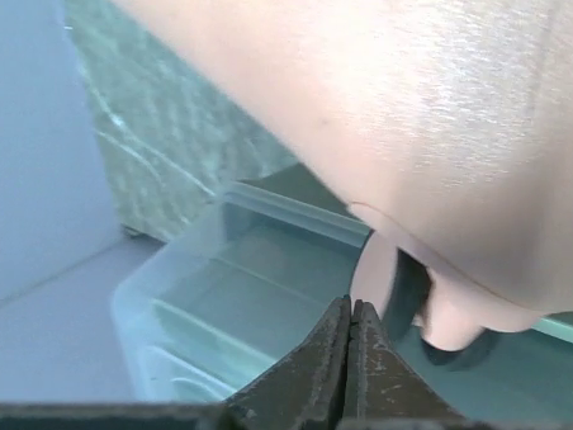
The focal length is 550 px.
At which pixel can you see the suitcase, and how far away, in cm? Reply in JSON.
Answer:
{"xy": [501, 99], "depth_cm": 11.6}

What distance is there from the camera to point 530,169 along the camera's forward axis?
0.121 meters

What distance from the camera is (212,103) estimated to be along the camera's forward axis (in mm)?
495

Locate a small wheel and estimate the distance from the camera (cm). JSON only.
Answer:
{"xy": [396, 293], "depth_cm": 18.3}

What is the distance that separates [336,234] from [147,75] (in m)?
0.299

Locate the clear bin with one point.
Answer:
(223, 270)

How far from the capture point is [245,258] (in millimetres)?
332

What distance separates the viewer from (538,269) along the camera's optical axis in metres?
0.139

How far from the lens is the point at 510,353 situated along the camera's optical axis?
0.252m

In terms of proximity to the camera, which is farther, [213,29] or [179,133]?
[179,133]

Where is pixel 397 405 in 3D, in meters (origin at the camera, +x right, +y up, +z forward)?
(0.016, -0.027, 0.075)

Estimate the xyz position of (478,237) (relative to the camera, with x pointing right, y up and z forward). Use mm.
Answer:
(52, -6, 141)

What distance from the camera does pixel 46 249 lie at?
2.076 feet

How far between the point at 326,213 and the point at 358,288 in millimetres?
110

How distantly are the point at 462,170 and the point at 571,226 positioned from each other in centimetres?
3.0

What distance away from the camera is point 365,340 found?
105mm

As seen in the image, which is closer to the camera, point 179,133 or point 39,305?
point 179,133

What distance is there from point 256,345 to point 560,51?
0.208 meters

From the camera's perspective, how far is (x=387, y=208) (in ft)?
0.507

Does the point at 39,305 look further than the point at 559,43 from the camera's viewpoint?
Yes
